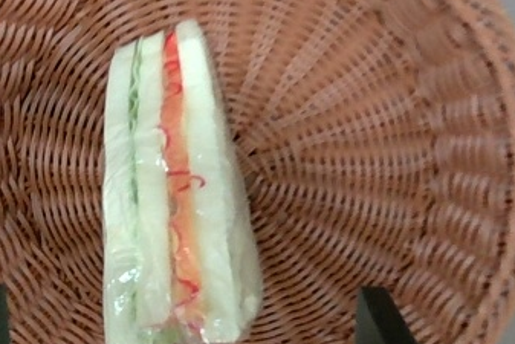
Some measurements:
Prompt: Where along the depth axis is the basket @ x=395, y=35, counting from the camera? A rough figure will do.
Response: 29 centimetres.

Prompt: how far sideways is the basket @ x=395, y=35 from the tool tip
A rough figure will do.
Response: Right by 9 centimetres.

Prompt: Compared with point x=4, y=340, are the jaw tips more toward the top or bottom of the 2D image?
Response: Top.

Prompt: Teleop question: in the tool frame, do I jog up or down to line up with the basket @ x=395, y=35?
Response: Up.

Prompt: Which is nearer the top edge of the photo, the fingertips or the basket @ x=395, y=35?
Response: The basket @ x=395, y=35.

